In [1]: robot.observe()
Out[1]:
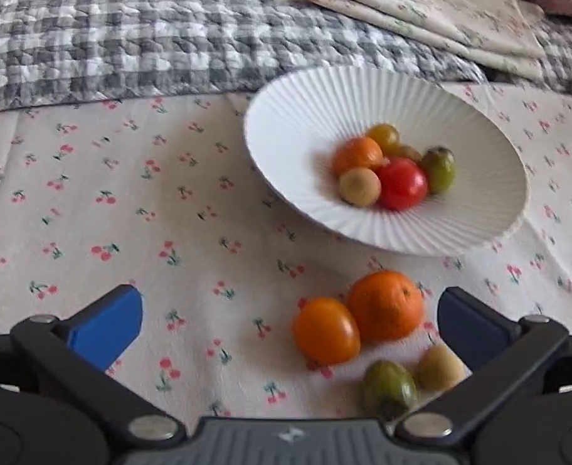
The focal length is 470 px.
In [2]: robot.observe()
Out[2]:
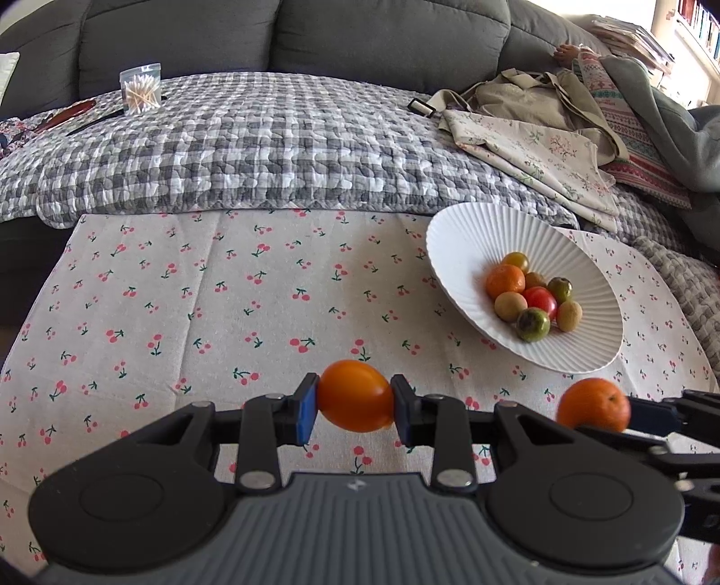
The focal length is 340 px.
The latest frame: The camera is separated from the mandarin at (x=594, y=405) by 129 mm.
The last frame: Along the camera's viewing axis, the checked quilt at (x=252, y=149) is 329 mm out.
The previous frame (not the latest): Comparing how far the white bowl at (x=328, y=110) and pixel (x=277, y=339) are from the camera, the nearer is pixel (x=277, y=339).
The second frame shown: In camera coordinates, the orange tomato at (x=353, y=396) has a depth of 131 mm.
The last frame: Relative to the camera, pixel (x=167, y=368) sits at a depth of 208 mm.
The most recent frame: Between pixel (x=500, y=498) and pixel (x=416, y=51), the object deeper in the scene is pixel (x=416, y=51).
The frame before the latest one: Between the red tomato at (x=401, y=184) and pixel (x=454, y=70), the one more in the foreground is the red tomato at (x=401, y=184).
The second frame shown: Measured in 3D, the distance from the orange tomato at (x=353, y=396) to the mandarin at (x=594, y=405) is 120 mm.
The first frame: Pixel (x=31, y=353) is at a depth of 80 mm.
